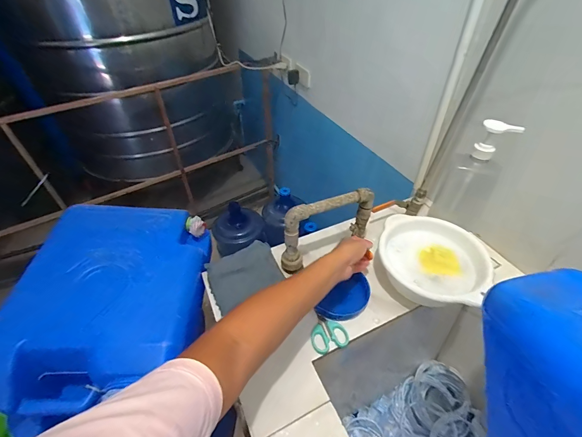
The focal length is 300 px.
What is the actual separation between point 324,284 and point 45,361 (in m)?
0.506

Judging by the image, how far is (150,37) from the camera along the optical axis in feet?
5.828

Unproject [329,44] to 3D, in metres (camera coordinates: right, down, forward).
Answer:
(0.156, -0.702, 1.201)

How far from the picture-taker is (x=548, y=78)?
20.24 inches

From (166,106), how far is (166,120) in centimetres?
6.9

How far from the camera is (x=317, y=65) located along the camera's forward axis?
1.264m

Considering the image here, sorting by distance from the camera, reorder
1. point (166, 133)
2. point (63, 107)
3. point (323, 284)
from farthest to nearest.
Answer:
point (166, 133)
point (63, 107)
point (323, 284)

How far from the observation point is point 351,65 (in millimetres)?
1165

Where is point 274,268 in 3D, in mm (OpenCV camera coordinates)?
(-36, 108, 640)

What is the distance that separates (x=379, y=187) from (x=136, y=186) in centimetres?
117.3

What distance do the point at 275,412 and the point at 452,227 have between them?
47.6 cm

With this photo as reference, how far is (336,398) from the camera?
2.620ft

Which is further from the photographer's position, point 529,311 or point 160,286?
point 160,286

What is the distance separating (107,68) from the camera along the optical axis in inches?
64.39

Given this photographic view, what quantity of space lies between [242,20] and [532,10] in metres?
1.981

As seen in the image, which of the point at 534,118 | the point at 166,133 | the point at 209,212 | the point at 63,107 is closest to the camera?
the point at 534,118

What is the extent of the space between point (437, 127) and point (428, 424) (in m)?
0.739

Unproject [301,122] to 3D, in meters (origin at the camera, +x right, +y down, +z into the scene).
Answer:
(0.052, -0.482, 1.491)

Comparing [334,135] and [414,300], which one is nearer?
[414,300]

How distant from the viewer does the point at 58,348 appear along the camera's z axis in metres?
0.518

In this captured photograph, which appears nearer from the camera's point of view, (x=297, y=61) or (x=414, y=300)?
(x=414, y=300)

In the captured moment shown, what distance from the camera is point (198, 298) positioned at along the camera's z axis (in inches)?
24.47

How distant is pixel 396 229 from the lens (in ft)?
2.061
